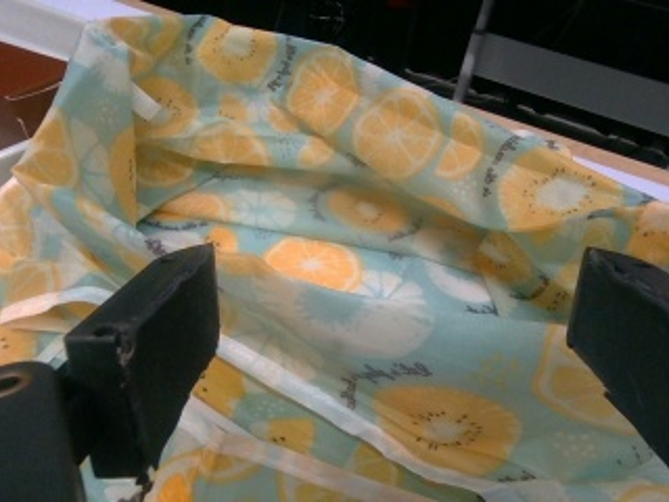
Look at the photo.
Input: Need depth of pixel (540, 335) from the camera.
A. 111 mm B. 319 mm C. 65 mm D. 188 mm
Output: A
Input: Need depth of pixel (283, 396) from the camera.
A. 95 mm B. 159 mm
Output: B
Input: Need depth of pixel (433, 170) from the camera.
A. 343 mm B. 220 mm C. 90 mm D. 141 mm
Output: B
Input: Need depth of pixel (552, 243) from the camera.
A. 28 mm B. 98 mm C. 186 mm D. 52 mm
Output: C
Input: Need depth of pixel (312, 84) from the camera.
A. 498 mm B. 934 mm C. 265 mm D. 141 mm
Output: C
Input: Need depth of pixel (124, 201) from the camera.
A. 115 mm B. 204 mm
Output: B
